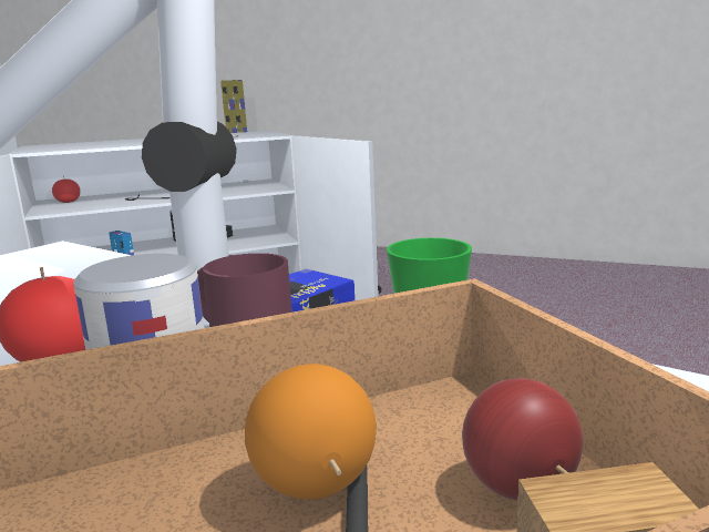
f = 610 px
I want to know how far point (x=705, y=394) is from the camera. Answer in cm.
27.4 cm.

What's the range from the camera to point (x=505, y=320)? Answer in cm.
41.0 cm.

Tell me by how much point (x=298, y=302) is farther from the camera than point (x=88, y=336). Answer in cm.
18.5 cm.

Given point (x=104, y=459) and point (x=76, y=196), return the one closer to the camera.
Point (x=104, y=459).

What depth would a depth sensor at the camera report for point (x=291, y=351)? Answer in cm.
40.3 cm.

